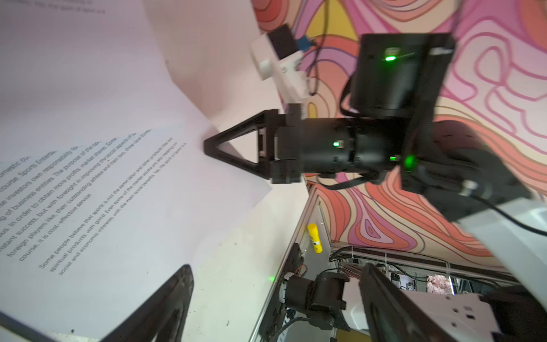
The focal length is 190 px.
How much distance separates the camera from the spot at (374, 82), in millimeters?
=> 174 millimeters
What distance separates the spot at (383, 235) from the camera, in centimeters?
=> 64.6 centimeters
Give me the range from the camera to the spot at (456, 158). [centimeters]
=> 16.1 centimeters
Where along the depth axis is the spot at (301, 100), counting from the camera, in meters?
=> 0.206 meters
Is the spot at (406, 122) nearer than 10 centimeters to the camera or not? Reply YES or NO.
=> NO
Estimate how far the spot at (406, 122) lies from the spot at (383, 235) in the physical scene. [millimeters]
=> 575 millimeters
